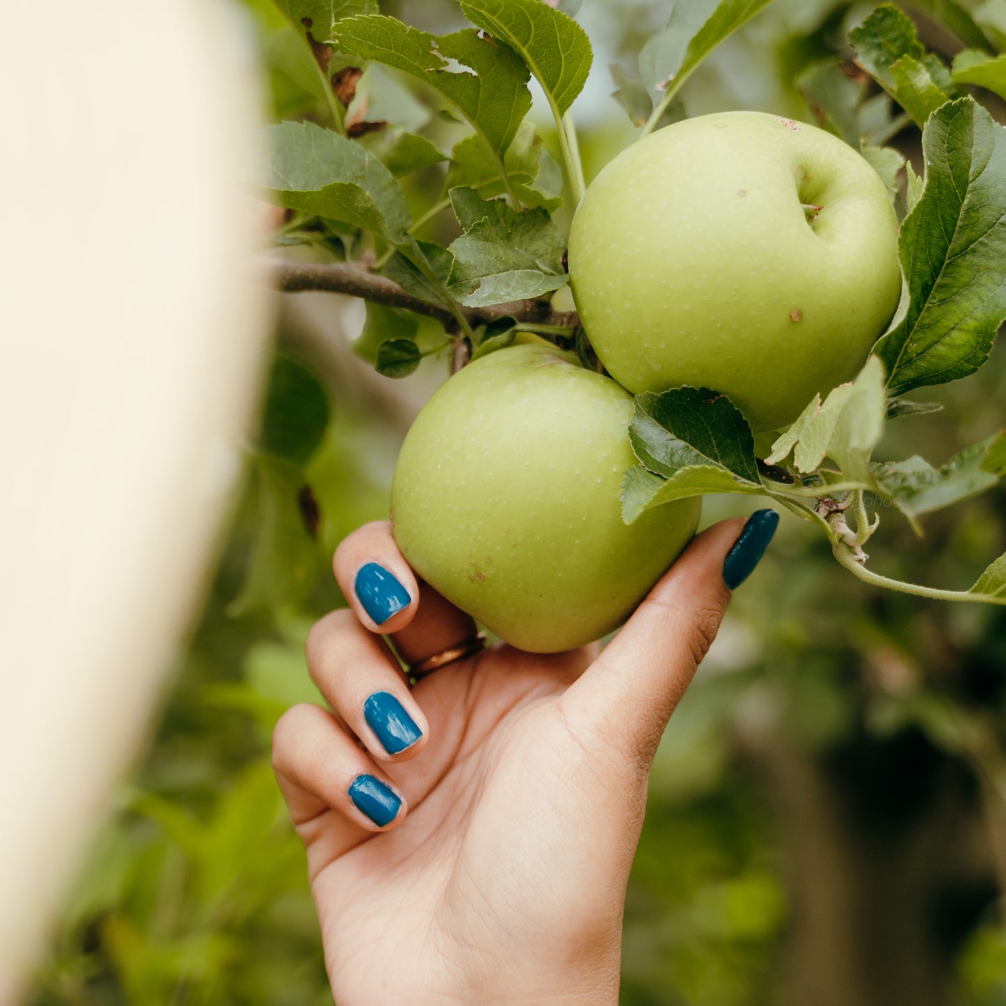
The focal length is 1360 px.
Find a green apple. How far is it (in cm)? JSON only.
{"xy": [736, 262], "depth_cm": 30.0}
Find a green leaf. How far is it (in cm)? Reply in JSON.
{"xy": [433, 65], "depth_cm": 32.5}
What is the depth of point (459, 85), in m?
0.329
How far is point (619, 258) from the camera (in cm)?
31.0
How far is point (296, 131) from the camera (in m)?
0.326
